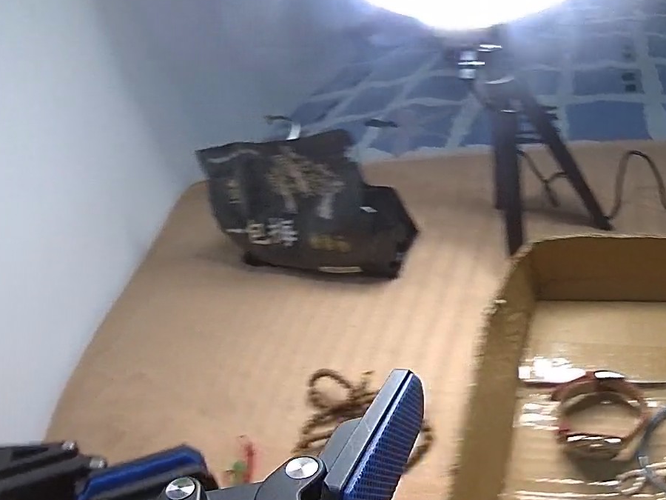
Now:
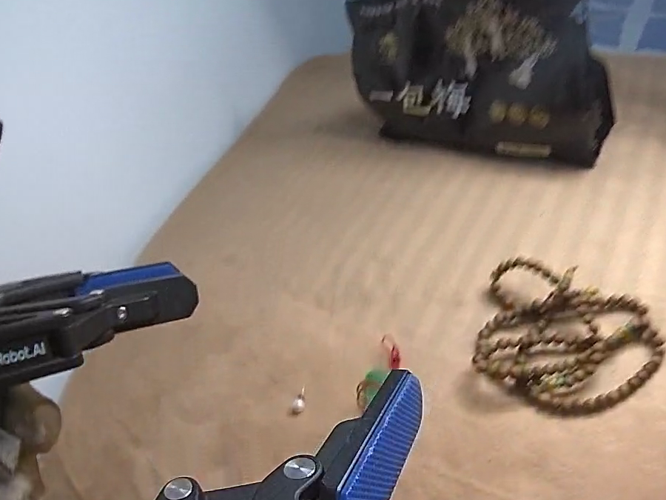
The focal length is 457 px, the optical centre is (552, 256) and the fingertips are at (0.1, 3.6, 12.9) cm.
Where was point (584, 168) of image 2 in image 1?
[389, 279]
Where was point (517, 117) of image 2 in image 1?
[328, 244]
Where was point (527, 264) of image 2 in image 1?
[329, 374]
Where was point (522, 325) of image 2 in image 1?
[333, 420]
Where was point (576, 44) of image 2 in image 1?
[356, 181]
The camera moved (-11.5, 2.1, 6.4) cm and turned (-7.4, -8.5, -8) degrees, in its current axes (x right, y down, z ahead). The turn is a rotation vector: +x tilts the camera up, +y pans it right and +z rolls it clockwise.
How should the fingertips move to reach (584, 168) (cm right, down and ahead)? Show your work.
Match in image 1: (389, 279)
Lens distortion: too large to triangulate
Estimated depth ≈ 36.3 cm
Right of the camera = (x - centre x) × depth / focal length = (584 - 552) × 36.3 / 457 = 2.5 cm
Down from the camera = (y - centre y) × depth / focal length = (168 - 256) × 36.3 / 457 = -7.0 cm
Offset = (right, down, depth) - fingertips = (2.5, -7.0, 36.3) - (0.1, 3.6, 12.9) = (2.4, -10.6, 23.4) cm
Between the fingers? no
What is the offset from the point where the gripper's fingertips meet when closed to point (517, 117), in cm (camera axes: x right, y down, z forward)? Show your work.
Match in image 1: (328, 244)
Lens distortion: too large to triangulate
Estimated depth ≈ 34.6 cm
Right of the camera ≈ -2.7 cm
Down from the camera ≈ -10.9 cm
Offset = (right, down, depth) - fingertips = (-2.7, -10.9, 34.6) - (0.1, 3.6, 12.9) = (-2.8, -14.5, 21.7) cm
Between the fingers? no
